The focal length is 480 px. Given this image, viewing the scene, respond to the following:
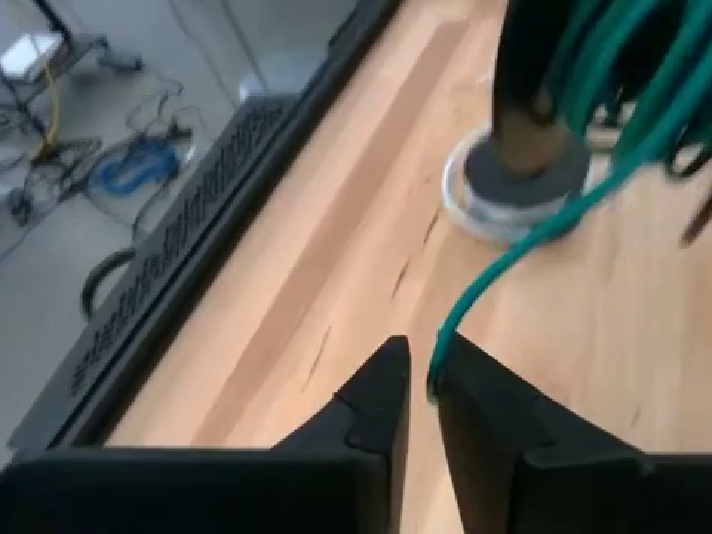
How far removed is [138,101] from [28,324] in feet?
3.582

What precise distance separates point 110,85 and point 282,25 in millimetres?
871

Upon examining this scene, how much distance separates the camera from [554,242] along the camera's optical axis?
0.865 feet

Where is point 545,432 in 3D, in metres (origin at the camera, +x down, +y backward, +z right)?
(0.021, -0.060, 0.024)

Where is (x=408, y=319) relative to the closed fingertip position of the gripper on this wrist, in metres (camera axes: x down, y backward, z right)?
(0.009, -0.155, 0.013)

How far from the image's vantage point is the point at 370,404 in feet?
0.228

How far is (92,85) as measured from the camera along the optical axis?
237.6 centimetres

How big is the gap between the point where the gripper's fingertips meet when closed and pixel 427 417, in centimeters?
13.3

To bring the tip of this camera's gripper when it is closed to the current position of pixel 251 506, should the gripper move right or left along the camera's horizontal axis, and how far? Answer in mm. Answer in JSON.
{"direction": "left", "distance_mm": 24}

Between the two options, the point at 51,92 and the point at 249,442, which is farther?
the point at 51,92

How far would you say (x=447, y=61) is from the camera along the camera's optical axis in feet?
1.290

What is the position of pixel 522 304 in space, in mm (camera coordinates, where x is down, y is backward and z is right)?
(20, -248, 88)

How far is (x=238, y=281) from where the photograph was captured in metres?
0.317

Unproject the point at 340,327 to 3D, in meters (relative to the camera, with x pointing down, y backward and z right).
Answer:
(0.034, -0.274, -0.008)

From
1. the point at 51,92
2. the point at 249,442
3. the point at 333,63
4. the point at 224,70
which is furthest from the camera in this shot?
the point at 51,92

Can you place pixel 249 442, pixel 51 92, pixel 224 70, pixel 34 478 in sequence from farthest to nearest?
pixel 51 92, pixel 224 70, pixel 249 442, pixel 34 478

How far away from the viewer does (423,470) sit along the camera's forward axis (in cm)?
21.6

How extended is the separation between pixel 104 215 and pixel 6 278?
38.0 cm

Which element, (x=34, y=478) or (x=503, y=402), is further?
(x=503, y=402)

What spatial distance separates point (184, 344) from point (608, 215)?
10.31 inches

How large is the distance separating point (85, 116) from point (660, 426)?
2517 mm

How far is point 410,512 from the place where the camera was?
0.208m

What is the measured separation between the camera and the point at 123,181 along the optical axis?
1793mm

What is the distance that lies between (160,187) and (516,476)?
1828 millimetres

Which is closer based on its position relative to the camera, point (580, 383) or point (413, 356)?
point (580, 383)

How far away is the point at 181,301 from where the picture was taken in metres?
0.307

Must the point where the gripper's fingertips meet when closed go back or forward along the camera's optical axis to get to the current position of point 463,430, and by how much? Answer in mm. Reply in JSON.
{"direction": "back", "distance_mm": 26}
